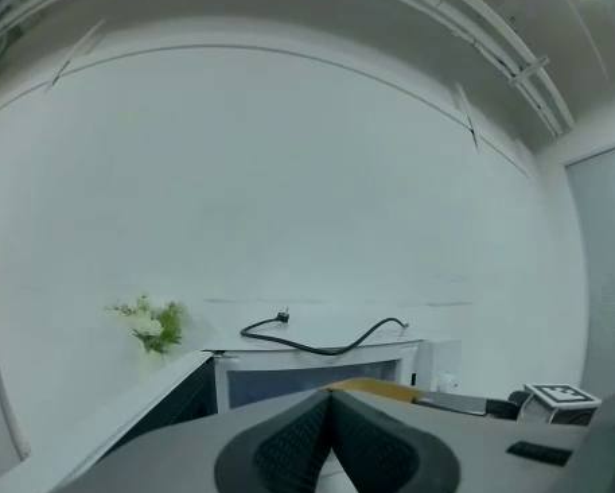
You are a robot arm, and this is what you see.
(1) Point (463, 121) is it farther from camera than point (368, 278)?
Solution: yes
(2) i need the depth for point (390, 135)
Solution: ~85.6 cm
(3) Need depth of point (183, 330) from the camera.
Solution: ~49.8 cm
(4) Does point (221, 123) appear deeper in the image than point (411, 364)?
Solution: yes
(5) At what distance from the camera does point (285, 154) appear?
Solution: ~70.8 cm
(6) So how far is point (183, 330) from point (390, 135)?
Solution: ~109.4 cm
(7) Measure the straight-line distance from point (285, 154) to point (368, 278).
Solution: ~51.4 cm
